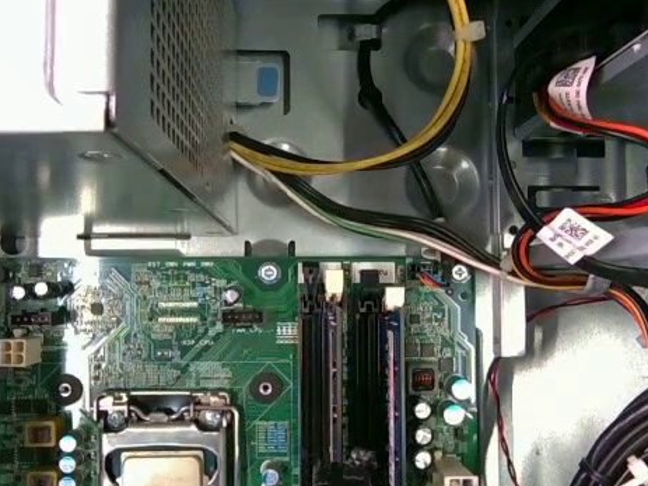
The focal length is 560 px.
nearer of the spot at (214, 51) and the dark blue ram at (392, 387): The spot at (214, 51).
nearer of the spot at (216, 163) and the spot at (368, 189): The spot at (216, 163).
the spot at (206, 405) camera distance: 20.1 cm.
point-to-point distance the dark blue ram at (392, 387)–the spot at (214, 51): 12.2 cm.
